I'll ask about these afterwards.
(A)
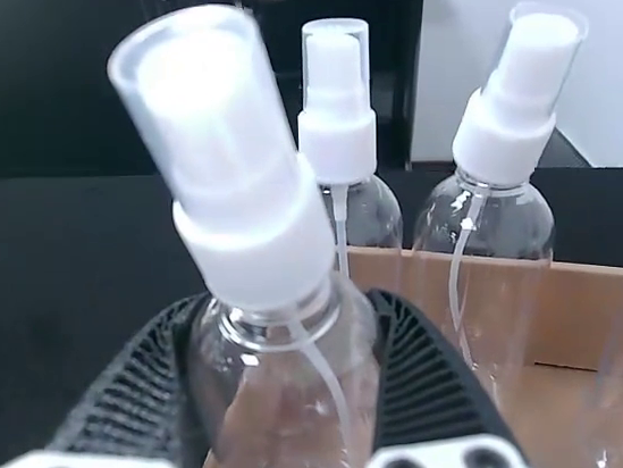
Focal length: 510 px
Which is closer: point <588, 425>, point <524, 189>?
point <524, 189>
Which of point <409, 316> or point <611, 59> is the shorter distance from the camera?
point <409, 316>
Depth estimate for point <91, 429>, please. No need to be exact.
9 cm
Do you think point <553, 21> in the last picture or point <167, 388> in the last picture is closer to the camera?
point <167, 388> in the last picture
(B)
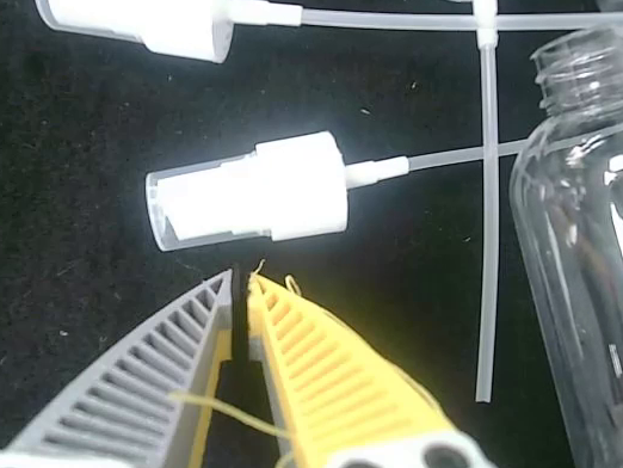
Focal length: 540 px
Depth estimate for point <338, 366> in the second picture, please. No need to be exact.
9 cm
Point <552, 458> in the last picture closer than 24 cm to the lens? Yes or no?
yes
